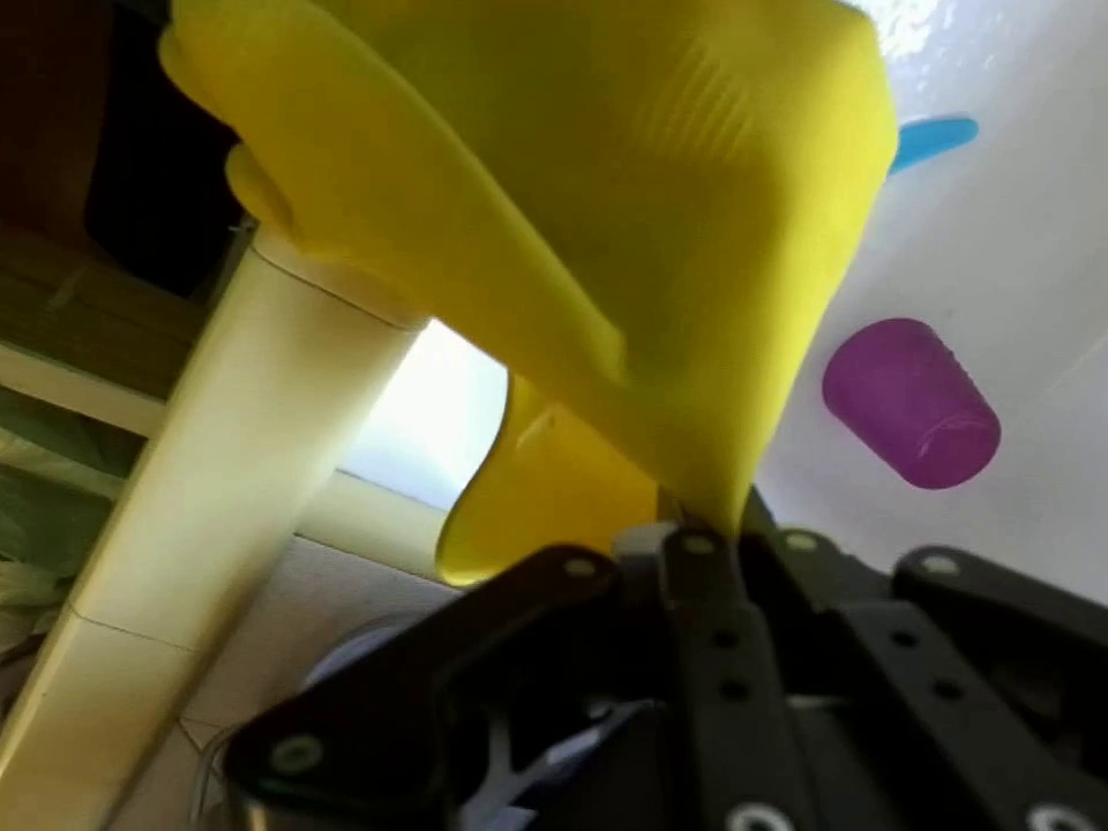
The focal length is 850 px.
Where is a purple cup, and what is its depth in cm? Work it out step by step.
Position in the image: (901, 394)
Edges: (849, 338), (980, 469)
Size in the image = sqrt((980 - 849)^2 + (469 - 338)^2) = 185 px
Actual size ≈ 10.2 cm
Distance = focal length * actual size / size in the image = 850 * 10.2 / 185 = 46.9 cm
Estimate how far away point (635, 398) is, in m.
0.14
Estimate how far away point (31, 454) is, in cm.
38.8
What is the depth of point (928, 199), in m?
0.46
